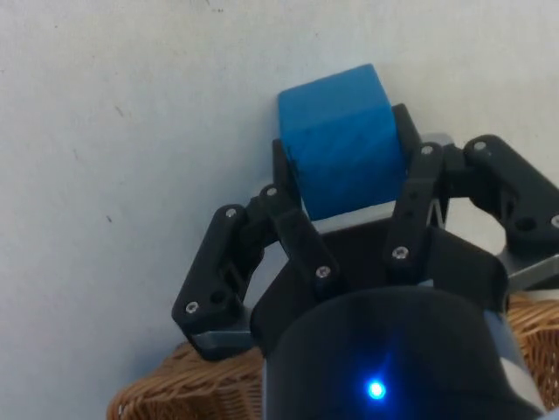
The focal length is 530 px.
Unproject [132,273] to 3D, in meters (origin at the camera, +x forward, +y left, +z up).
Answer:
(0.332, 0.093, -0.034)

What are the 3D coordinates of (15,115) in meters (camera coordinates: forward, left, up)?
(0.274, 0.136, 0.053)

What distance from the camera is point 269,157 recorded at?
0.946 feet

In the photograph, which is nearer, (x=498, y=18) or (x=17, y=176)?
(x=498, y=18)

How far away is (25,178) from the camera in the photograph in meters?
0.294

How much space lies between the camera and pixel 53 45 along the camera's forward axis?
0.836ft

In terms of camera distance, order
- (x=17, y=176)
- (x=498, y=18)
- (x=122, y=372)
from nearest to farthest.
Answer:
(x=498, y=18) < (x=17, y=176) < (x=122, y=372)

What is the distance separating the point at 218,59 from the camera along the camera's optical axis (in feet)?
0.849

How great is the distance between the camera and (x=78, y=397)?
39.6 cm

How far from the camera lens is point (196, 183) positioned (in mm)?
297

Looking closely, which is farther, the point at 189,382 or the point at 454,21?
the point at 189,382

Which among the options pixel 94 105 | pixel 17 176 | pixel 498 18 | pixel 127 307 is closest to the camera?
pixel 498 18

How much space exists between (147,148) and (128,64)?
1.76 inches

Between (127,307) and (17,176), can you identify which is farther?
(127,307)

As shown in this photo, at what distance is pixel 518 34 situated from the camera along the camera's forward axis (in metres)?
0.254

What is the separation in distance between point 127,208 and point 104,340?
0.111 m

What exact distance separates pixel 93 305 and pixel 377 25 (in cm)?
24.2

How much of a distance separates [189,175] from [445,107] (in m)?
0.140

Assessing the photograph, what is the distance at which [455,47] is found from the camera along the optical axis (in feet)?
0.844

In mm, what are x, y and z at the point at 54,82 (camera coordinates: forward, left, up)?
(265, 112, 67)

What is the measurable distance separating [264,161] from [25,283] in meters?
0.173

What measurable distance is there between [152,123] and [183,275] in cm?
10.2

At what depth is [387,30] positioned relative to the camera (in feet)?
0.828
